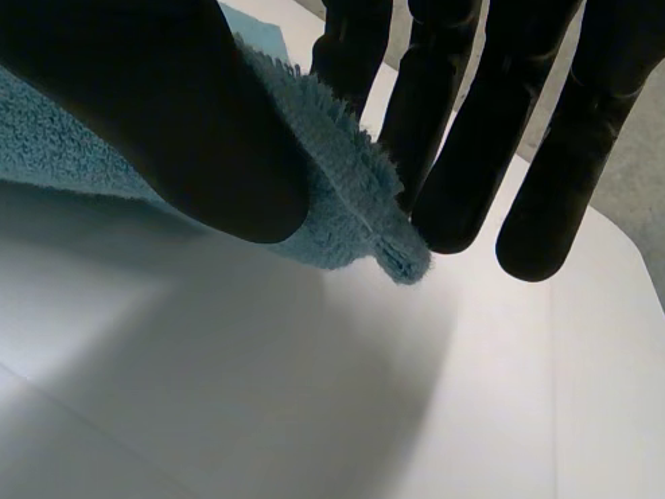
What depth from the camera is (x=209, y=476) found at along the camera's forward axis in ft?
0.451

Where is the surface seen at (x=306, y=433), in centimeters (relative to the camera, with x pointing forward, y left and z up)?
(16.2, 0.8, -5.7)

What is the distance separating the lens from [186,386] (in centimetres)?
15.4

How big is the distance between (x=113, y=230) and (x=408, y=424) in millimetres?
123

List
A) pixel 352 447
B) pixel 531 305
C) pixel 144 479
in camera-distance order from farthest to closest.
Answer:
pixel 531 305, pixel 352 447, pixel 144 479

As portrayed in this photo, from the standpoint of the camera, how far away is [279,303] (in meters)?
0.201

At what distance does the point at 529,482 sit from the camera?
7.66 inches

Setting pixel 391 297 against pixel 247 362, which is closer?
pixel 247 362

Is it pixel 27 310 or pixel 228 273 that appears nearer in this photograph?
pixel 27 310

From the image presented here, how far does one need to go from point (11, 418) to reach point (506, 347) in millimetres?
209

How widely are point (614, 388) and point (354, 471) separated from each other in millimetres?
199

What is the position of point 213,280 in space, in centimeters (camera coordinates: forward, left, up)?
(19.3, 4.2, -1.1)

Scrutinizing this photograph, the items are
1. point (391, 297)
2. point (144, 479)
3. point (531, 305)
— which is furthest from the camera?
point (531, 305)

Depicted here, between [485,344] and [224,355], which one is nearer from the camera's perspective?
[224,355]

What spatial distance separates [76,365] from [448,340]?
0.505 feet

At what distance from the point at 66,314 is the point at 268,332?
0.208ft

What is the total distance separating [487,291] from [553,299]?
6.7 cm

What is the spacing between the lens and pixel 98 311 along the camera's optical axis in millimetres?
159

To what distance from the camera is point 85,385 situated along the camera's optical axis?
0.140 metres

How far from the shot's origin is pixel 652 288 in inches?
18.86

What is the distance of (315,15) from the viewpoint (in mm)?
610

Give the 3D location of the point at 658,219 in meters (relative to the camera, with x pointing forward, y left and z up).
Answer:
(0.580, -0.372, 0.034)

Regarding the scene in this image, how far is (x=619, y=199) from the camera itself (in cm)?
58.2
